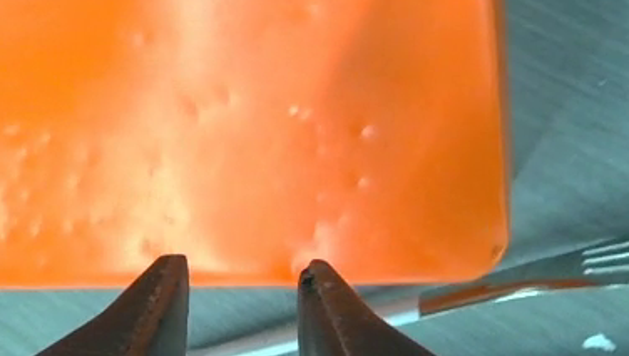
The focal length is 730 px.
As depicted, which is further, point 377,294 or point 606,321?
point 377,294

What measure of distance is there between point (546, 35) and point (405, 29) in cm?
8.2

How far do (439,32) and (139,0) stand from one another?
0.088 metres

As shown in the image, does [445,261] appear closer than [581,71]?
Yes

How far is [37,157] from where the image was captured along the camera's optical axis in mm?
234

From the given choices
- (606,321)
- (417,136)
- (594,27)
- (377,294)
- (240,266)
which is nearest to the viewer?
(417,136)

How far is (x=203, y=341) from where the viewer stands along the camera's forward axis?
1.063ft

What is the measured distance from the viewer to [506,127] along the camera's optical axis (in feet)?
0.670

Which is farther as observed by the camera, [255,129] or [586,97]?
[586,97]

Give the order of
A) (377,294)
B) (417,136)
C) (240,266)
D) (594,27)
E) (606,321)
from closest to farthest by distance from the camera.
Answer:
(417,136), (240,266), (594,27), (606,321), (377,294)

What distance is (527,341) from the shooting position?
284 millimetres

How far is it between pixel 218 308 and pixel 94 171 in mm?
109

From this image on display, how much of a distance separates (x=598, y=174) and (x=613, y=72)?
0.036m

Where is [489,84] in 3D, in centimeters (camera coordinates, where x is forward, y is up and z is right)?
(19.3, 2.4, 4.5)

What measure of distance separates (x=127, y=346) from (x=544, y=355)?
8.88 inches

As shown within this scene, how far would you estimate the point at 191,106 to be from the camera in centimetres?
21.7

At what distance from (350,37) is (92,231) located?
0.107 metres

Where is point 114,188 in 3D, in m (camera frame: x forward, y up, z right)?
(0.231, -0.003, -0.065)

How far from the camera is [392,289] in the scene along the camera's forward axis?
0.955ft

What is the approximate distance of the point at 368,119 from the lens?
0.666 ft

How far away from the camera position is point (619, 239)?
0.266m

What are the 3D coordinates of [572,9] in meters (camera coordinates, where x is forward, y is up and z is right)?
(0.252, 0.057, 0.086)

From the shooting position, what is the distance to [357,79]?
0.201 m
